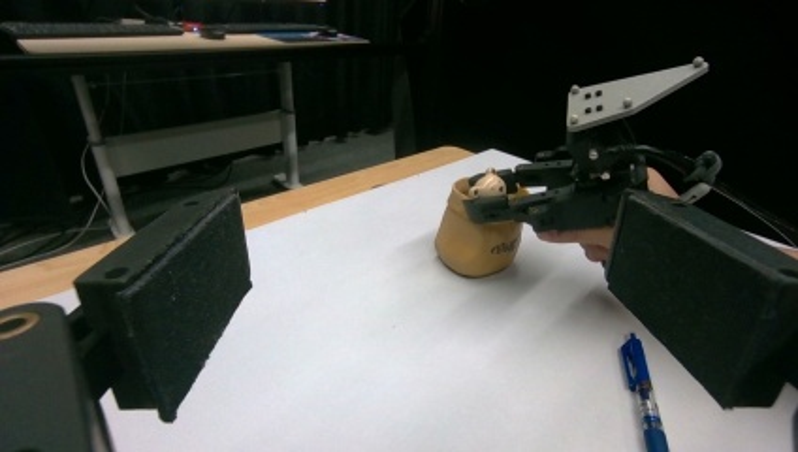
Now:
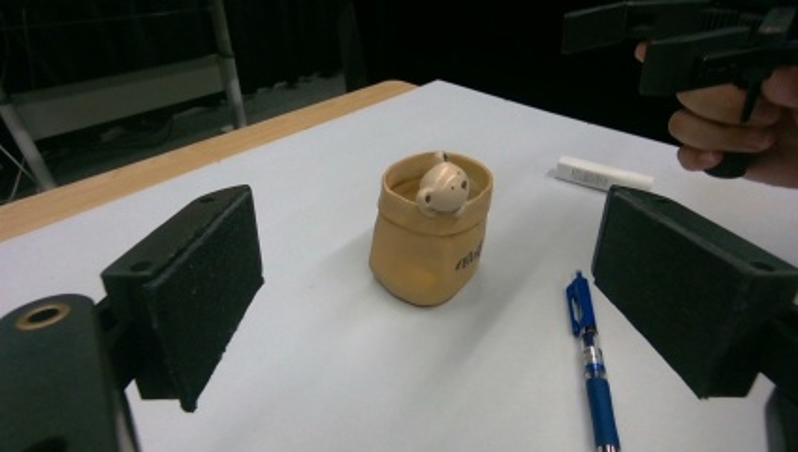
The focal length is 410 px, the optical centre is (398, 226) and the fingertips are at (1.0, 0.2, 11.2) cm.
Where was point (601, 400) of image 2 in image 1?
[659, 449]
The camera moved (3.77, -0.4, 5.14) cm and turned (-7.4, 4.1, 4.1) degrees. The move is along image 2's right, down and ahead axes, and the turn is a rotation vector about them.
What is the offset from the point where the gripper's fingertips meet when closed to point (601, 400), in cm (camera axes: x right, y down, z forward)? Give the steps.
Same point in image 1: (659, 449)
Lens distortion: small
Corrected for the turn = (659, 449) rotated by (7.4, -4.1, -4.1) degrees = (619, 361)
Parallax in y = 361 - 400 = -39 px
Pixels from centre = 361 - 226 = 135 px
Depth = (focal length · move down - pixels from centre · move ahead) / parallax = (410 · (-0.4) - 135 · 5.14) / (-39) = (-164 - 693.9) / (-39) = -857.9 / (-39) = 22.0 cm
Right of the camera = (x - centre x) · depth / focal length = (601 - 398) · 22.0 / 410 = 10.9 cm
Down from the camera = (y - centre y) · depth / focal length = (400 - 226) · 22.0 / 410 = 9.3 cm
Offset = (right, down, depth) - fingertips = (10.9, 9.3, 22.0) - (1.0, 0.2, 11.2) = (9.9, 9.1, 10.8) cm
If I closed now, would that point be between the fingertips? no
